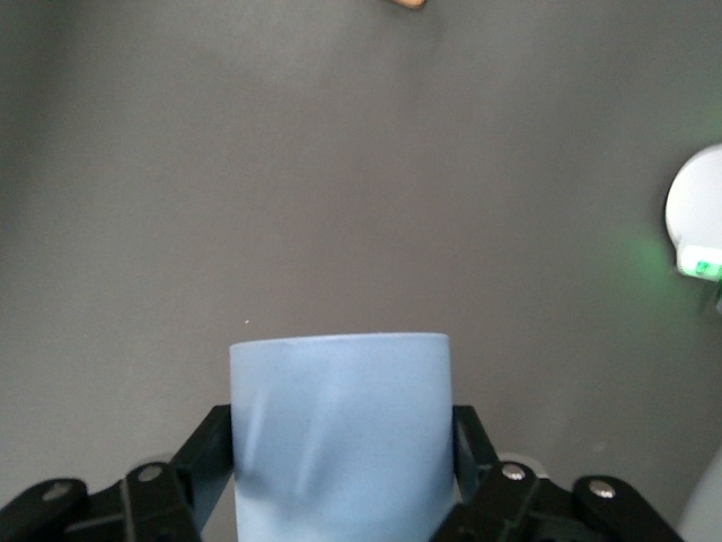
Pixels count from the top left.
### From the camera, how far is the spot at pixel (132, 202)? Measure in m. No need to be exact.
0.53 metres

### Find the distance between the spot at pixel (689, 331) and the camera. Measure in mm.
590 millimetres

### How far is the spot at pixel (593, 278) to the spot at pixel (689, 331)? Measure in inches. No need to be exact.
6 inches

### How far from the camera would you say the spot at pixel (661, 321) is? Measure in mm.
586 millimetres

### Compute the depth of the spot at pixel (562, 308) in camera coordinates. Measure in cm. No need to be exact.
58 centimetres

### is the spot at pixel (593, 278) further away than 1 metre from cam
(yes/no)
no

